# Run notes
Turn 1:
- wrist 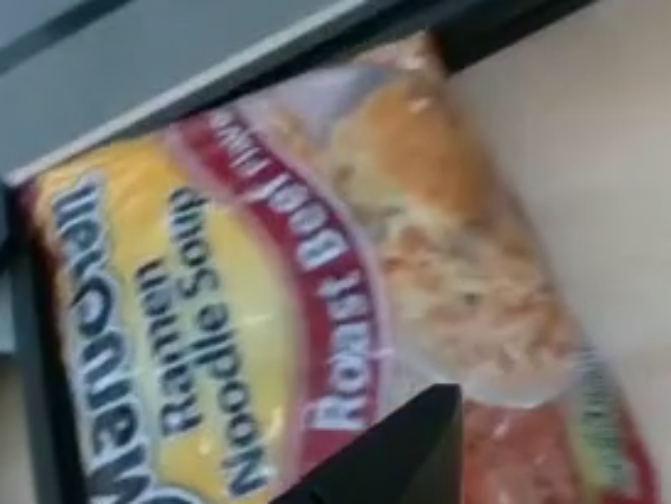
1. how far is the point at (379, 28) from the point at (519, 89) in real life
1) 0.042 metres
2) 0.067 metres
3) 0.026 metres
1
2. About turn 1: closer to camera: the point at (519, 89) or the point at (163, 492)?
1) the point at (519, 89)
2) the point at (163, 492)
2
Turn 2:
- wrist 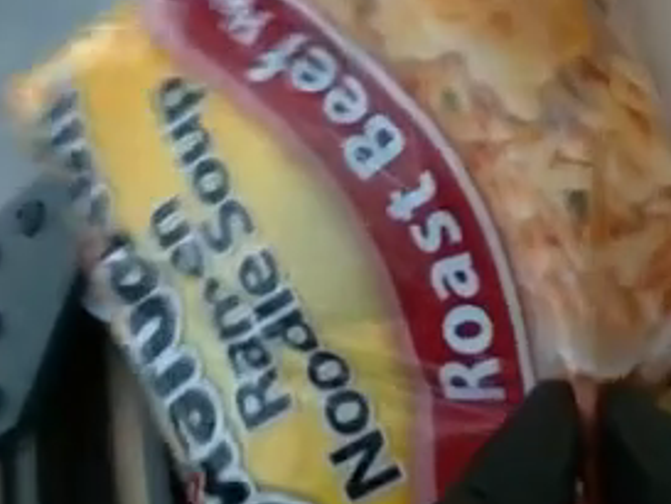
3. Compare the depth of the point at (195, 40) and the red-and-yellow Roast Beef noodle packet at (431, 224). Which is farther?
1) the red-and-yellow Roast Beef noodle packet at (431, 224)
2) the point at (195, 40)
2
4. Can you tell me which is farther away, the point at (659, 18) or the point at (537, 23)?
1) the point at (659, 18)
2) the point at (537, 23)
1
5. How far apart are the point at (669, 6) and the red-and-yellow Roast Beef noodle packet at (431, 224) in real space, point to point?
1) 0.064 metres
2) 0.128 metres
1
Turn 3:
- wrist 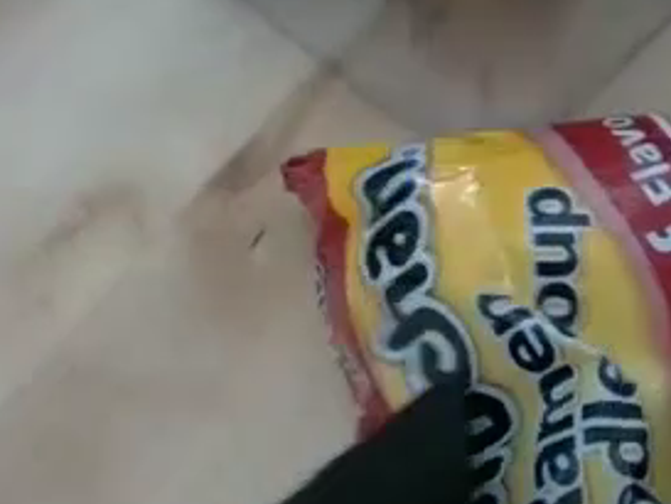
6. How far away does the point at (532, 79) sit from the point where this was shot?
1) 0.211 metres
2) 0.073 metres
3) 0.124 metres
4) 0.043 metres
3
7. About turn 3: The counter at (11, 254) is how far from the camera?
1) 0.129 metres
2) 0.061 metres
1
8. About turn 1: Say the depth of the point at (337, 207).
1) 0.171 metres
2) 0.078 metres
1
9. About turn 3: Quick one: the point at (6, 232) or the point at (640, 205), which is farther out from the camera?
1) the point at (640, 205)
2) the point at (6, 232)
2
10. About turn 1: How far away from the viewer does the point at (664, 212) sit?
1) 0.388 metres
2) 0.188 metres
2
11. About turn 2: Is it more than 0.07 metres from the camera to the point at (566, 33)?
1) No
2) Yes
2
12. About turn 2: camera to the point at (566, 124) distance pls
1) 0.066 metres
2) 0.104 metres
2
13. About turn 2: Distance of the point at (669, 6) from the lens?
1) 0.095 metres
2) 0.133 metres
2
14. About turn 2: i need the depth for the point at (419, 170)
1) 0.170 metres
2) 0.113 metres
2
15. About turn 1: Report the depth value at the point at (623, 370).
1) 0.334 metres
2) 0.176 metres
2
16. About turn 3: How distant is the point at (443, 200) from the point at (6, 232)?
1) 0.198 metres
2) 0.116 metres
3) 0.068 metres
3
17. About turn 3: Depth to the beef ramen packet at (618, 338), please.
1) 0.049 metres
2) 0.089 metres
2
